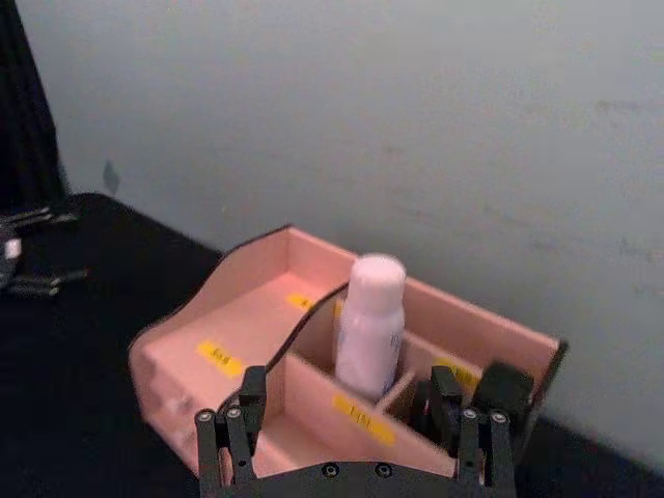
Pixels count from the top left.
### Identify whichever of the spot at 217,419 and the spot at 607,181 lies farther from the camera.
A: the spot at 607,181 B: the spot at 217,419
A

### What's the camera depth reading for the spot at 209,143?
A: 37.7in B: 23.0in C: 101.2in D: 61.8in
B

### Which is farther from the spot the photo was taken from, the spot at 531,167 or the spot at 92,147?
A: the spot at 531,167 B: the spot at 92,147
B

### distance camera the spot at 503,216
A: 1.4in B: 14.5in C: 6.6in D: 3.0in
B

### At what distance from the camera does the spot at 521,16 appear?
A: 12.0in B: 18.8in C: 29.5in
A

